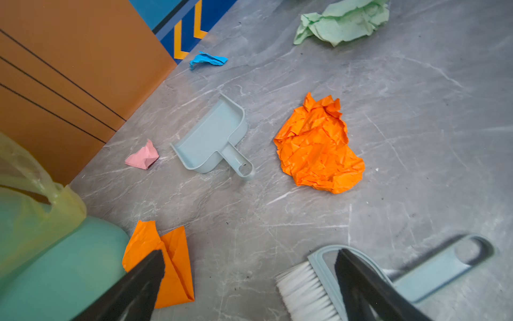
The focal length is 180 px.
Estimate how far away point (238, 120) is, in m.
0.30
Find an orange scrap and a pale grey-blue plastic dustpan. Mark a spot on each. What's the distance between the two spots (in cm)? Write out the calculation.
Orange scrap: at (318, 158), depth ≈ 19.7 cm
Pale grey-blue plastic dustpan: at (207, 145), depth ≈ 30.1 cm
Gap across the image ≈ 14.7 cm
Depth gap = 30.1 − 19.7 = 10.4 cm
Distance = √(gap across the image² + depth gap²) = √(14.7² + 10.4²) = 18.0 cm
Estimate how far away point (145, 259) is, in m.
0.09
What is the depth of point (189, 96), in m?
0.39
